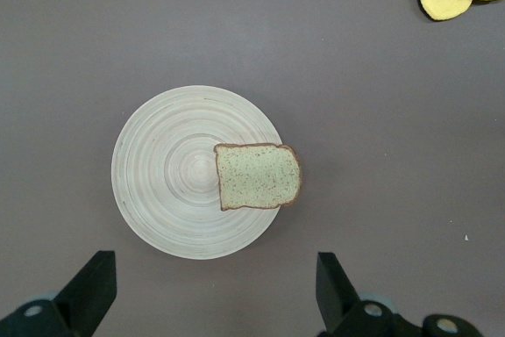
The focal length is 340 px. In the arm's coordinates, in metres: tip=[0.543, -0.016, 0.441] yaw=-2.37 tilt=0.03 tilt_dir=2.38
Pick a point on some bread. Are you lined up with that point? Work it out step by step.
Bread: pixel (259, 175)
Where the gripper would land: (233, 136)
Gap right in the image ≈ 0.042 m
Gap up in the image ≈ -0.062 m
Image right, in the arm's axes = (cos(yaw), sin(yaw)) = (cos(-2.37), sin(-2.37)) = (-0.717, -0.697)
Image up, in the arm's axes = (-sin(yaw), cos(yaw)) = (0.697, -0.717)
Move = gap right · image right + gap up · image up = 0.042 · (-0.717, -0.697) + (-0.062) · (0.697, -0.717) = (-0.073, 0.015) m
New position = tip + move = (0.543, -0.016) + (-0.073, 0.015) = (0.470, -0.001) m
Distance to move = √((-0.073)² + 0.015²) = 0.075 m
Lined up (within 0.02 m)? 0.075 ≥ 0.02, so no
